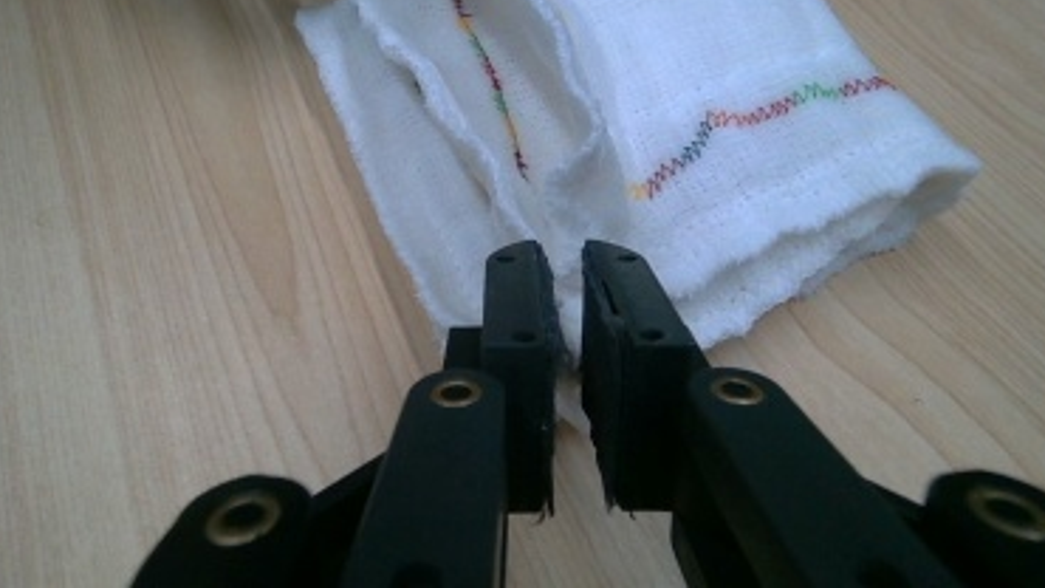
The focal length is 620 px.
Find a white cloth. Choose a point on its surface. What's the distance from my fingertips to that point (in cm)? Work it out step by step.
Where the fingertips would meet: at (558, 284), depth ≈ 11.2 cm
White cloth: at (600, 77), depth ≈ 13.8 cm
Forward = object depth − fingertip depth = 13.8 − 11.2 = 2.6 cm
Right of the fingertips ≈ 1.1 cm
Down from the fingertips ≈ -4.5 cm
Total distance = √(forward² + right² + down²) = √(2.6² + 1.1² + (-4.5)²) = 5.3 cm
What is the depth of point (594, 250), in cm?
9.4
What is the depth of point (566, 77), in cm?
12.4
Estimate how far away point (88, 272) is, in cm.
14.2
